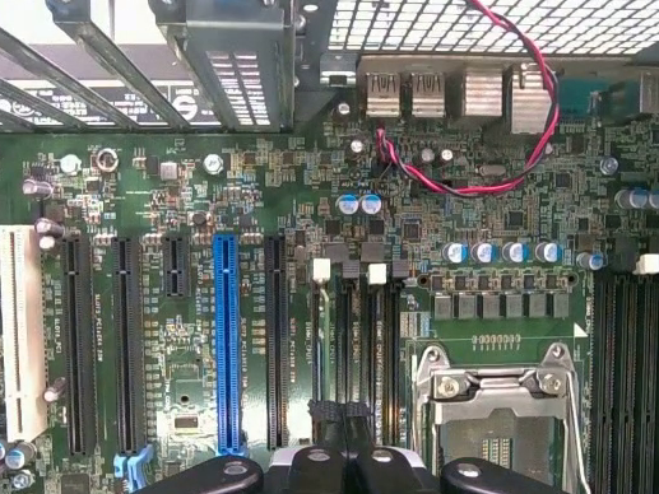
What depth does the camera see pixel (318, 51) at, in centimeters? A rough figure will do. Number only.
18
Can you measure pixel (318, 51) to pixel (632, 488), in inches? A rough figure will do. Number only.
9
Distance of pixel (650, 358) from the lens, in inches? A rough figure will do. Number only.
9
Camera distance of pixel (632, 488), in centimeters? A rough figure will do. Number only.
23
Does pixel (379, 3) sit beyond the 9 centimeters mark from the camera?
Yep.
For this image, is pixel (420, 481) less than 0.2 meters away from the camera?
Yep.
